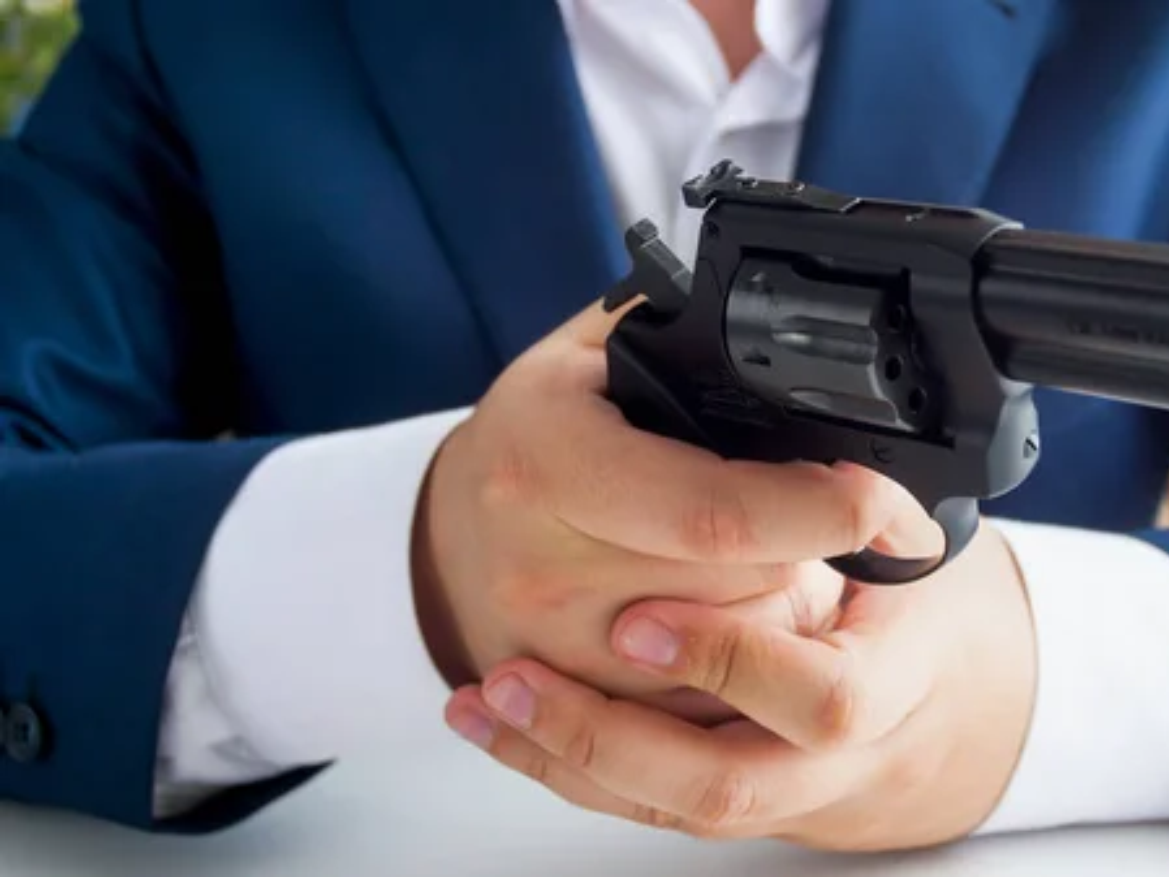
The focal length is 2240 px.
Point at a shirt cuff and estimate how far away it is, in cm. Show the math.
Location: (311, 612)
Endpoints: (243, 779), (389, 425)
Span in pixels = √((389 − 243)² + (779 − 425)²) = 383 px
Physical span ≈ 9.9 cm
Distance = focal length × physical span / span in pixels = 2240 × 9.9 / 383 = 57.9 cm
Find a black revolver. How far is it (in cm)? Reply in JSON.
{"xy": [988, 334], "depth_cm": 43.6}
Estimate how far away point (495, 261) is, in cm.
68.9
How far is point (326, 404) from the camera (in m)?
0.723
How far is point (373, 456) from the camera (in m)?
0.577
